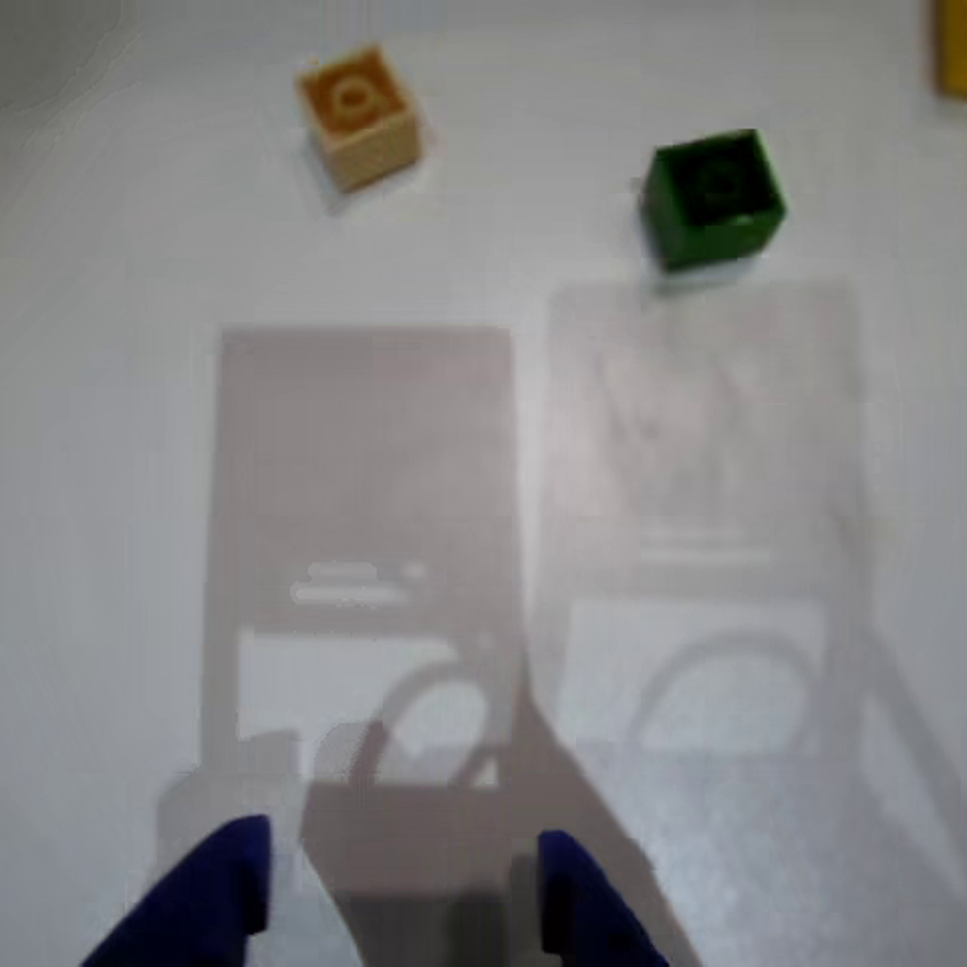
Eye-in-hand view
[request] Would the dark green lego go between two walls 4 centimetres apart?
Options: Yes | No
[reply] Yes
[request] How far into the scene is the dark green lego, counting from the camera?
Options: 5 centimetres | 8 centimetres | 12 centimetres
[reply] 12 centimetres
